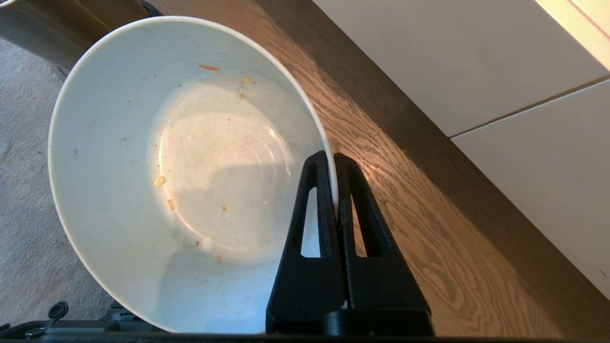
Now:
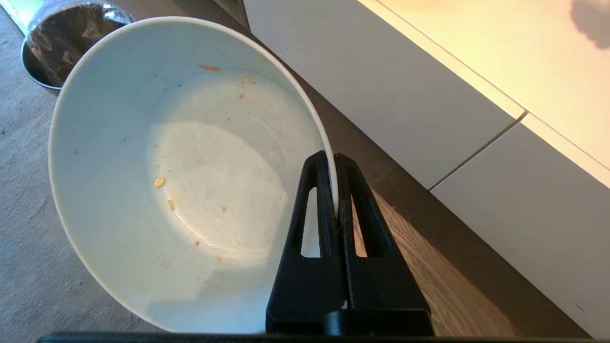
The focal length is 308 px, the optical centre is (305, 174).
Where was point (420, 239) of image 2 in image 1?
[431, 187]
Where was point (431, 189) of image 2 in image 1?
[451, 137]
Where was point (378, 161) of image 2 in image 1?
[390, 97]
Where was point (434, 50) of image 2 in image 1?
out of view
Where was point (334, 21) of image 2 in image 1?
out of view
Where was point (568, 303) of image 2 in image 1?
[590, 265]
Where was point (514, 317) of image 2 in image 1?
[521, 267]
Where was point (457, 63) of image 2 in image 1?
out of view
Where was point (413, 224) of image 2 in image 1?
[425, 170]
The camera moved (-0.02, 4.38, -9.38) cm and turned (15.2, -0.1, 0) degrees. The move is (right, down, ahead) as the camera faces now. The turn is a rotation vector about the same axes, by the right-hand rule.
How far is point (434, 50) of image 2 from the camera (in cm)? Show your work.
In image 1: out of view, so can't triangulate
Estimated depth ≈ 38.5 cm
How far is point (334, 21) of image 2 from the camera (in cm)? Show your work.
In image 1: out of view, so can't triangulate
Estimated depth ≈ 48.3 cm
